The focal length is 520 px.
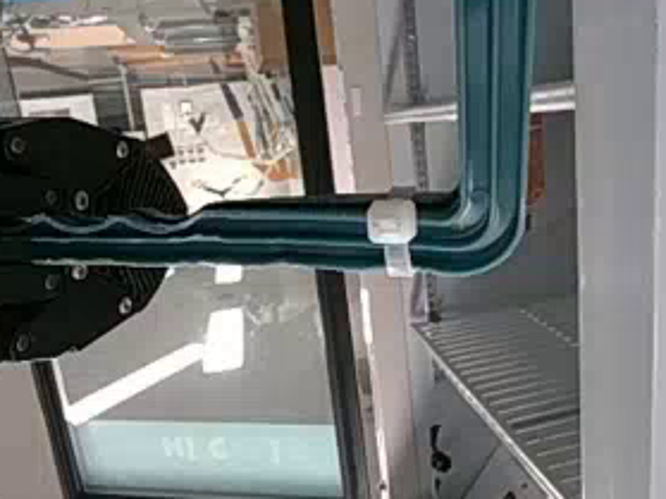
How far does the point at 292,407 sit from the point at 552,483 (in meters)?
0.488

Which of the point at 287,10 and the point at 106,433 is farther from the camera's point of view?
the point at 106,433

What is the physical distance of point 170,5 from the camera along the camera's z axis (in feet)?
2.385

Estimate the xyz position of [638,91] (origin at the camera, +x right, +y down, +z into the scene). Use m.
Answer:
(0.102, -0.053, 0.167)

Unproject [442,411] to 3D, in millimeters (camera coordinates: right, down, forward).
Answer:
(161, 238, 759)

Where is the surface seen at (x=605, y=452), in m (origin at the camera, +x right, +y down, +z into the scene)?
(0.115, 0.086, 0.216)

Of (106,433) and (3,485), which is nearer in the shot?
(106,433)

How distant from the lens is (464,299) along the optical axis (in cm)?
73.2

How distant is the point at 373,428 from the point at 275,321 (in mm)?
222

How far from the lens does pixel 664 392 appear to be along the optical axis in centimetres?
18.4

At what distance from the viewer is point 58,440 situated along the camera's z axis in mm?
891

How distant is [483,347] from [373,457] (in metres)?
0.281

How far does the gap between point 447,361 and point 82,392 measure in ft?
2.082

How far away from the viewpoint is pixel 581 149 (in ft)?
0.656

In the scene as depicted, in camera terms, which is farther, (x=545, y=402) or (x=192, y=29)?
(x=192, y=29)

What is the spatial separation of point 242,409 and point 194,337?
0.137 meters

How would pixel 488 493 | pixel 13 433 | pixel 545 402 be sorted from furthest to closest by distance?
pixel 13 433, pixel 488 493, pixel 545 402

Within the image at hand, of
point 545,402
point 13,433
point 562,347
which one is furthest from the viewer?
point 13,433

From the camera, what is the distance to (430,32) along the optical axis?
64.6 cm

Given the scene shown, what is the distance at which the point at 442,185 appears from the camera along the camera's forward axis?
69.1cm

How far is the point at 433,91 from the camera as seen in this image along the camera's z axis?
2.168 feet

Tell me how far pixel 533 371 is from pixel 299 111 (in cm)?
42.4

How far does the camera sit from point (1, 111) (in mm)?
804
